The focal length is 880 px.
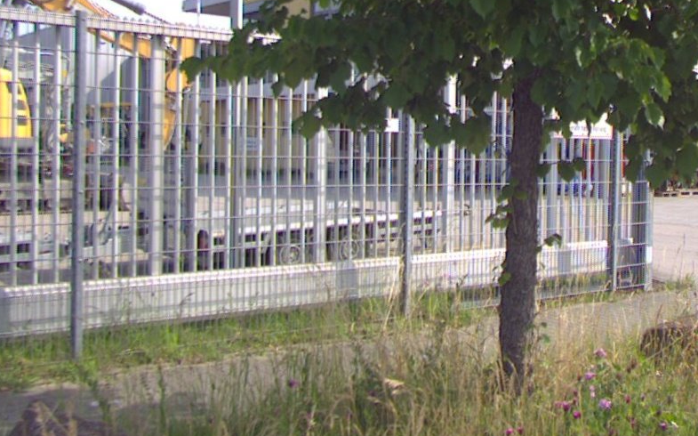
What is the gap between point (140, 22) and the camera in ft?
19.2

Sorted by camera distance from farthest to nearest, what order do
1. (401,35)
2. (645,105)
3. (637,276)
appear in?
(637,276)
(645,105)
(401,35)

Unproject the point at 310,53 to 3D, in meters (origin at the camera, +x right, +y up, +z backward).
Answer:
(-0.14, 0.58, -3.22)

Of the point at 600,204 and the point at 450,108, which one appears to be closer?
the point at 450,108

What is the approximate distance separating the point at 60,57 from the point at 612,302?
4.97m

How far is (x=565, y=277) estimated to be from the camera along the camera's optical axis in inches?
352

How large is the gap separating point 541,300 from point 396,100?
5197 millimetres

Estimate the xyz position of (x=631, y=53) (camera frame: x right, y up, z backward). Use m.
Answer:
(0.92, 0.51, -2.77)

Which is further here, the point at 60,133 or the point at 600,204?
the point at 600,204

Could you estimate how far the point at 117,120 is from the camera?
5.55m

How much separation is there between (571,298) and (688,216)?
10877 millimetres

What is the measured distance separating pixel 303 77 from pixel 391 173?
12.8ft

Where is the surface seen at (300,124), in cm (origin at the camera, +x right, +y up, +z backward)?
(-17, 33, -323)

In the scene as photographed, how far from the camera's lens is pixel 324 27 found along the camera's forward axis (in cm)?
289

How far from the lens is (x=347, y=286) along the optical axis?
6979mm

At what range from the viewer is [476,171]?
24.7ft

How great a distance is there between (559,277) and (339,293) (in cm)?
276

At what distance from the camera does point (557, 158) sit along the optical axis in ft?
12.3

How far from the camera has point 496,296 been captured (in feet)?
25.7

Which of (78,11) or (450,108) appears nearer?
(450,108)

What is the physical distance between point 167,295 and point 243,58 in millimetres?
3352

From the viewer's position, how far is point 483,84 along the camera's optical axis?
3402mm

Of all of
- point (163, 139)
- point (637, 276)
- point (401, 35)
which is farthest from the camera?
point (637, 276)
